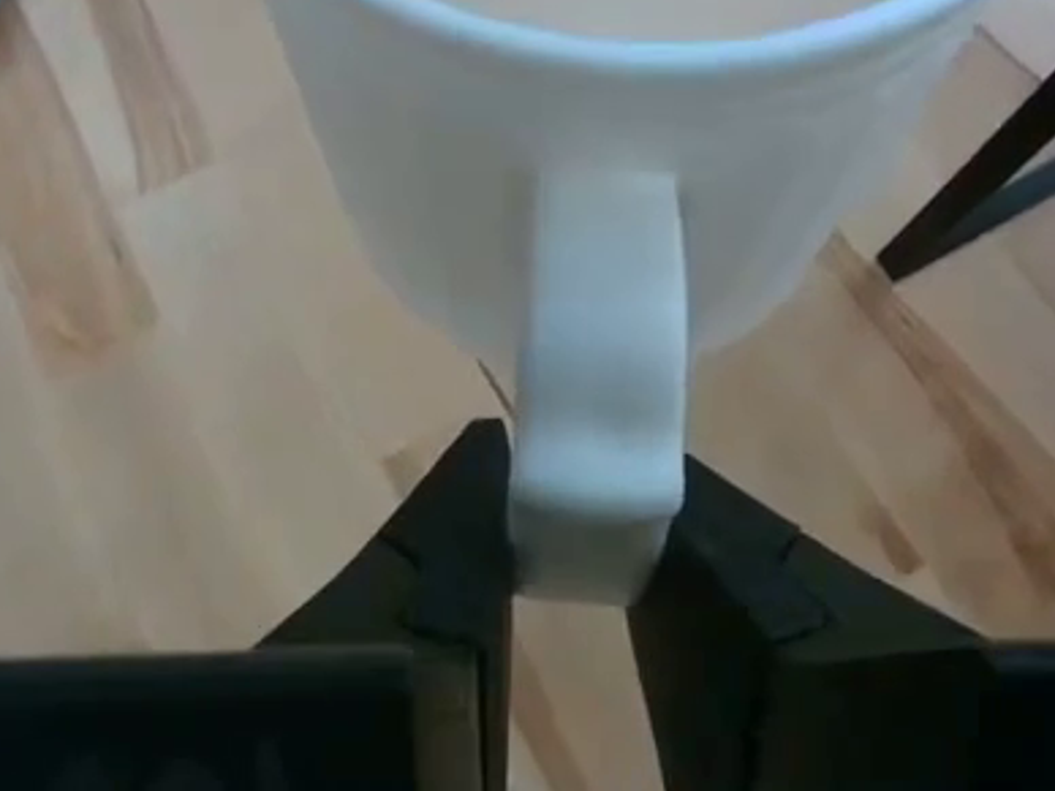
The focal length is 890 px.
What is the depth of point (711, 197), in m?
0.087
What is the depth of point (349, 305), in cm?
30.8
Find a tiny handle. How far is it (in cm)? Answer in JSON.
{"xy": [594, 498], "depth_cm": 7.4}
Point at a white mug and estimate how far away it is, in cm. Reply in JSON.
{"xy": [624, 17], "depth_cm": 14.1}
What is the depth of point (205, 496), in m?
0.289
